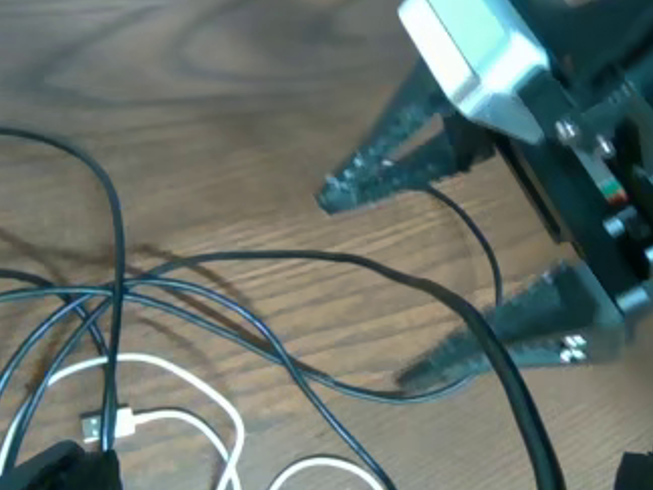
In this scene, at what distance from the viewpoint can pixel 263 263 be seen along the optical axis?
0.42 metres

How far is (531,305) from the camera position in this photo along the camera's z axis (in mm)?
203

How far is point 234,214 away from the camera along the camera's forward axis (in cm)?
42.4

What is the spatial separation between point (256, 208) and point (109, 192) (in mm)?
90

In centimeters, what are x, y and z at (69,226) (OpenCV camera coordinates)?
(-14.9, -1.1, 39.3)

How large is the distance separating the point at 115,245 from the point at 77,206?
32mm

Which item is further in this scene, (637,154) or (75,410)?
(75,410)

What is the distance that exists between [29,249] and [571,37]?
0.33m

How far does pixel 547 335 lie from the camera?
207 millimetres

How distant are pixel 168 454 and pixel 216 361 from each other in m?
0.06

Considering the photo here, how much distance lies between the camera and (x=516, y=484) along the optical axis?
1.387ft

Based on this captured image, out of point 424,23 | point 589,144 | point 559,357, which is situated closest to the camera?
point 424,23

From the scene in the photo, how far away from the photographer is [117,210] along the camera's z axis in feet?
1.32

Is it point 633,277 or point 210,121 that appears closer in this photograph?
point 633,277

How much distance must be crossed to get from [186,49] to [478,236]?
9.54 inches

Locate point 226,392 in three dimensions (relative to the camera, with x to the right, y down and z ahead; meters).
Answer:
(-0.058, 0.086, 0.389)

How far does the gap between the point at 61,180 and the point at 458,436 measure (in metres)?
0.29

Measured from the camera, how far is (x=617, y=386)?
1.538ft

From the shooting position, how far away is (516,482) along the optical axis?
0.42 meters

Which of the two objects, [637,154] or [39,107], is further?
[39,107]

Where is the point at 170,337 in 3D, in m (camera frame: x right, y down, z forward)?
(-0.091, 0.054, 0.389)

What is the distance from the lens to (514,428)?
43.4 centimetres

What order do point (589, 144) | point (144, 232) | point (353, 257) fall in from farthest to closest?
point (353, 257) → point (144, 232) → point (589, 144)
